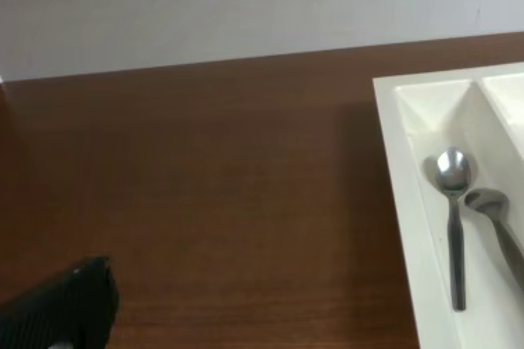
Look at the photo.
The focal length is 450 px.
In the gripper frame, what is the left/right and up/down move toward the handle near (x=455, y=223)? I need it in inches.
right by 3.6 / down by 5.5
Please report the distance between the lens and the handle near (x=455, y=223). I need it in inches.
12.9
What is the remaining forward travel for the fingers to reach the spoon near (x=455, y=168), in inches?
9.2
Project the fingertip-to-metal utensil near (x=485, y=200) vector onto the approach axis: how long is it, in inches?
8.0
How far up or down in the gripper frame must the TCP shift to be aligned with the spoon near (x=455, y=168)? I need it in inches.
down by 4.7
